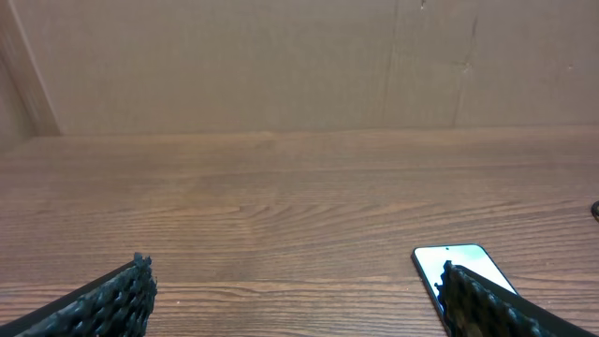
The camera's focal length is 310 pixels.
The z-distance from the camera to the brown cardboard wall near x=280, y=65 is 57 cm.
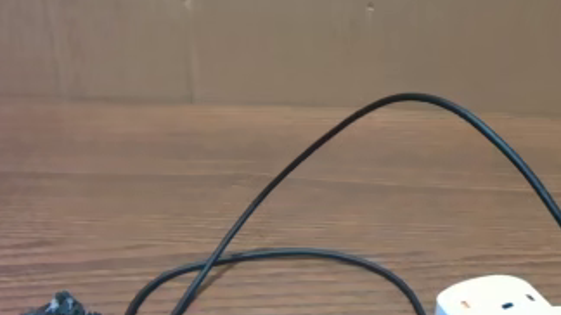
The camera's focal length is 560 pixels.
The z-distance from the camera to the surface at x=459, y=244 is 40 cm.
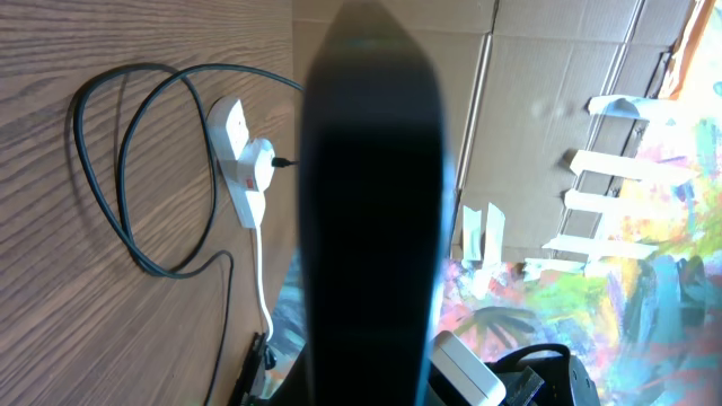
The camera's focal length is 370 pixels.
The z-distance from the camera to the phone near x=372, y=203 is 5 cm.
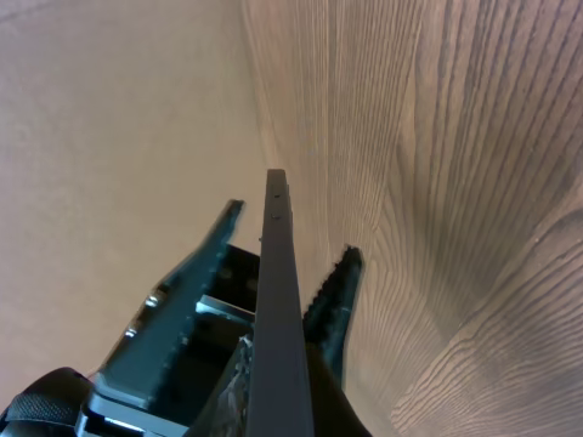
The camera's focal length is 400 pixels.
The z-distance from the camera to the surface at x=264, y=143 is 59 cm.
